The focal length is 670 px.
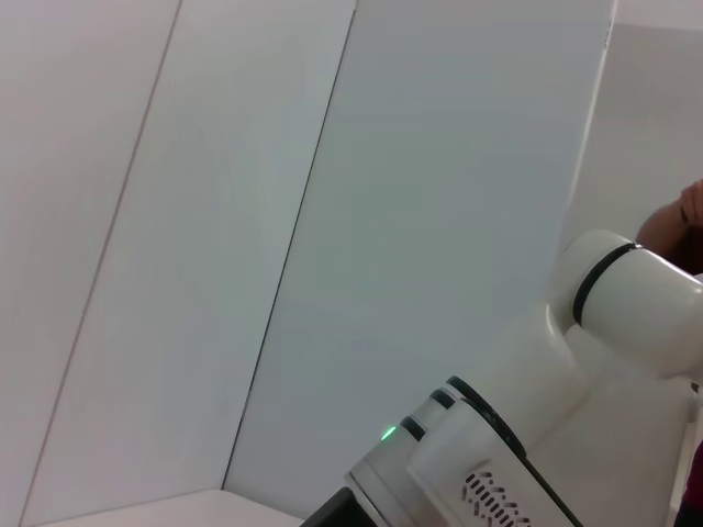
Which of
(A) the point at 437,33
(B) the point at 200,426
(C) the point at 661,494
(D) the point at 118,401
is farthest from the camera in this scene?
(C) the point at 661,494

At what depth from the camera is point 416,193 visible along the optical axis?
39.82 inches

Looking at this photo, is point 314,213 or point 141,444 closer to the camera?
point 141,444

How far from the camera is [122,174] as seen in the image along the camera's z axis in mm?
679

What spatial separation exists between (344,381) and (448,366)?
15.6 cm

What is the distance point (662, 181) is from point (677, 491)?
0.78 m

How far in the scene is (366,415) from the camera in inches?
38.38

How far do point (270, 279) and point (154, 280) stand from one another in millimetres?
275

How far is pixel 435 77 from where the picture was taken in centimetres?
103.5

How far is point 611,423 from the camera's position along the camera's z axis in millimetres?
1718

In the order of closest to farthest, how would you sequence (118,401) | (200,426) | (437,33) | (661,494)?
(118,401), (200,426), (437,33), (661,494)

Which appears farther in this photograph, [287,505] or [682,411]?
[682,411]

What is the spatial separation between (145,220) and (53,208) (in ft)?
0.42

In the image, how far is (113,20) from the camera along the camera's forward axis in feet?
2.06

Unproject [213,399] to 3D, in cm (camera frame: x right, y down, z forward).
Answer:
(-18.2, 18.5, 93.6)

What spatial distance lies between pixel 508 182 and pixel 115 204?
56.0 cm

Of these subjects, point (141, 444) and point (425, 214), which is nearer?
point (141, 444)

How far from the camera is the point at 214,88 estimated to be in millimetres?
793

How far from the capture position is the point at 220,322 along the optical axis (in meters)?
0.91

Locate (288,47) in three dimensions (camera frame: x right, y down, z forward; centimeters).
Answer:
(-7.7, -30.3, 93.0)

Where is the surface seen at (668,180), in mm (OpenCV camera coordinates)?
(853, -227, 1779)

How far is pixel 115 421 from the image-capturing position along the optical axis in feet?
2.46

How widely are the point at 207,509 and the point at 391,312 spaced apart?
0.37m
